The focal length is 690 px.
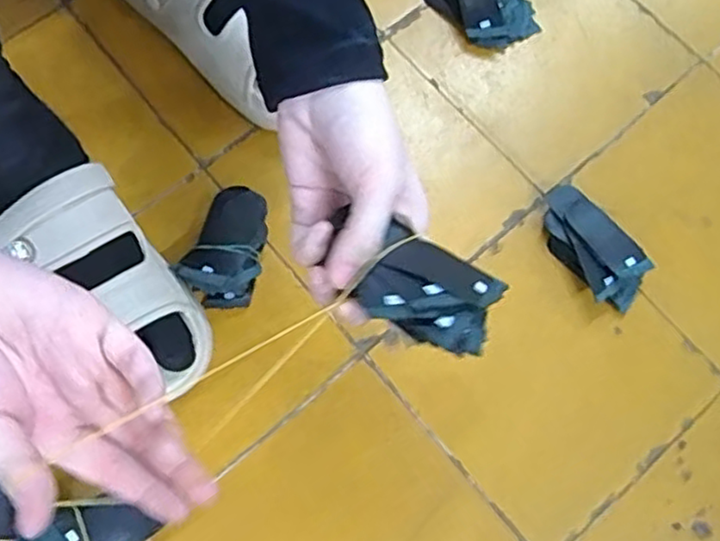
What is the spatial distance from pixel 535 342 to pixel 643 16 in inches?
12.22

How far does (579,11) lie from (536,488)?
0.412 metres

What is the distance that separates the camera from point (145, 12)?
1.890 feet

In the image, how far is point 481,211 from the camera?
0.569m

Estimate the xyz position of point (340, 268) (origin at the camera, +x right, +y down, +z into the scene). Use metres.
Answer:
(-0.009, -0.001, 0.333)

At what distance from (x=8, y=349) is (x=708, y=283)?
19.53 inches

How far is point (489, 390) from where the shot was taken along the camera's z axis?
0.534 metres

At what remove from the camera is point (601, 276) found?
530mm

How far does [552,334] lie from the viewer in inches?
21.54

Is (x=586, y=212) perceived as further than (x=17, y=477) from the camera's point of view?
Yes

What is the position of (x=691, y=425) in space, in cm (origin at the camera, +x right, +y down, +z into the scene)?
(24.7, 11.5, 52.1)

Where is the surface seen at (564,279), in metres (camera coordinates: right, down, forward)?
(0.163, 0.007, 0.555)

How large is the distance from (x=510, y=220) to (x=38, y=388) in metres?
0.383

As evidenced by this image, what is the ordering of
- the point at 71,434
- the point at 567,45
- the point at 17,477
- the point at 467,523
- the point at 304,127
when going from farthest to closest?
1. the point at 567,45
2. the point at 467,523
3. the point at 304,127
4. the point at 71,434
5. the point at 17,477

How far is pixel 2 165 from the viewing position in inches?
15.07

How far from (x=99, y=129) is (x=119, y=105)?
0.088 feet

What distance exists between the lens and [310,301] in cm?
54.0

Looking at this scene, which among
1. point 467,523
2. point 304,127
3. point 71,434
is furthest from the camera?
point 467,523

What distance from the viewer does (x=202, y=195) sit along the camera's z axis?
0.561 meters

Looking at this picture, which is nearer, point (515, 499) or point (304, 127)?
point (304, 127)

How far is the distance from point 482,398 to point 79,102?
0.409 m

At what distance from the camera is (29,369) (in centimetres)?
30.8

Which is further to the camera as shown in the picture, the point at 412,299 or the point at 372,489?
the point at 372,489
